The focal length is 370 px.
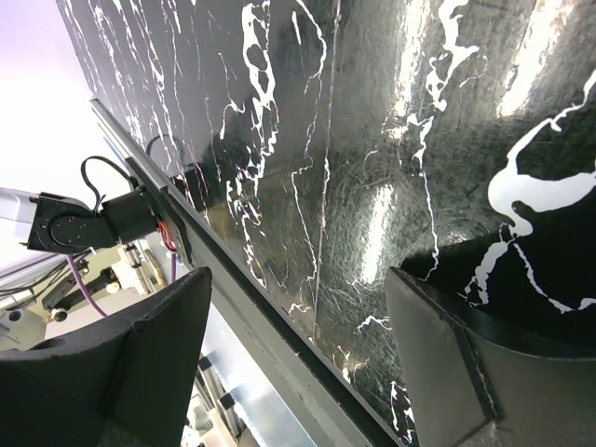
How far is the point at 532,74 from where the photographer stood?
81mm

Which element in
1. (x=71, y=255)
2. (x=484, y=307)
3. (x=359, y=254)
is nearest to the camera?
(x=484, y=307)

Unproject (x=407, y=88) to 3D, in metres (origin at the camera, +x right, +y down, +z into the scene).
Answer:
(0.032, -0.042, 0.110)

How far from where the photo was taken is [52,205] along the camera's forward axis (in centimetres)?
41.0

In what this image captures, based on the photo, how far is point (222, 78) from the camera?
20.4cm

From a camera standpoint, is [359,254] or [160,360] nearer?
[160,360]

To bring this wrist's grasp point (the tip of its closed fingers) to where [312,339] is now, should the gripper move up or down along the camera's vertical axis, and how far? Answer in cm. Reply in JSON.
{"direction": "down", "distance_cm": 6.0}

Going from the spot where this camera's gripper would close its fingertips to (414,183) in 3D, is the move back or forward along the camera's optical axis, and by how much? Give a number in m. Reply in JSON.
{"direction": "back", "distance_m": 0.026}

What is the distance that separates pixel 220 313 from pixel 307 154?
347 mm

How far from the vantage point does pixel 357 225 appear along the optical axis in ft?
0.523

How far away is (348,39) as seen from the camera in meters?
0.120

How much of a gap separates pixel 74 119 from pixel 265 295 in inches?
22.97

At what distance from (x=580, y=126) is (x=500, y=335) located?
49 mm

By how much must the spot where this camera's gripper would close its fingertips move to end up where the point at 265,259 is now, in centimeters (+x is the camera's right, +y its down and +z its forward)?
(-2.4, 0.4, 11.7)

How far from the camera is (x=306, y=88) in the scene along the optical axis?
0.148 m

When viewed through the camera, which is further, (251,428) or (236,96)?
(251,428)

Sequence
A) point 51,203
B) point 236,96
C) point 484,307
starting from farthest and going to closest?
point 51,203 > point 236,96 > point 484,307

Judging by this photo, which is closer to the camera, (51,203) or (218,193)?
(218,193)

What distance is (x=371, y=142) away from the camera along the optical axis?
0.431 feet

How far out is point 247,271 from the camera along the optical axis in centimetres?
31.5

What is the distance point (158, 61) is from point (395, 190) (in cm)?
23.3

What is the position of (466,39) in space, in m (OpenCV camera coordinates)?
(0.041, -0.047, 0.090)

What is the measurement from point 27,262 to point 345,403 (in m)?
0.735

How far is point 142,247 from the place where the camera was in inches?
36.89

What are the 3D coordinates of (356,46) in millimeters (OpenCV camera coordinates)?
(18, -59, 118)

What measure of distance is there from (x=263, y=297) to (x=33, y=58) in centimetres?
57.4

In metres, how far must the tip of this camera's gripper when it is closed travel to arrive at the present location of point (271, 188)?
0.076
